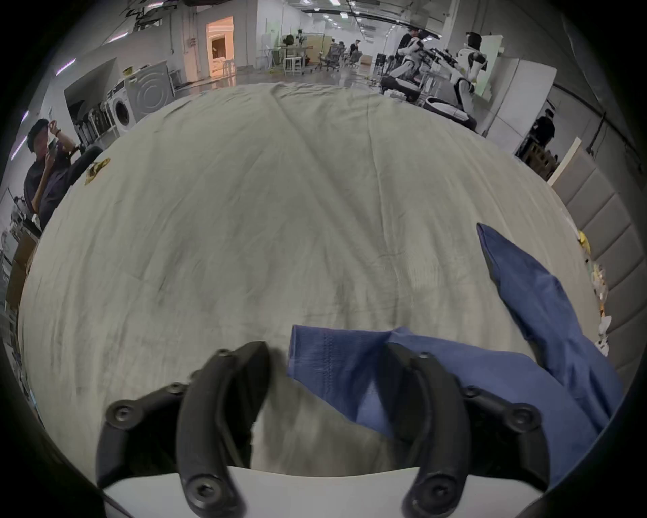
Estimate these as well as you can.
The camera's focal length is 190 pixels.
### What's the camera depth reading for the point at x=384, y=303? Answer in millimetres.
Approximately 145 millimetres.

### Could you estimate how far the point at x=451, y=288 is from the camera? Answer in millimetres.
Approximately 158 millimetres.

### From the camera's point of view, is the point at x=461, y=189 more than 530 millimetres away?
No.

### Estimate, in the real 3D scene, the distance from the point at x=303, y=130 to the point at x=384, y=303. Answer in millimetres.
Approximately 304 millimetres.

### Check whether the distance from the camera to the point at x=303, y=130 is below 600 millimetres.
Yes.

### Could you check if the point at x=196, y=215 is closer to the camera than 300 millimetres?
Yes.

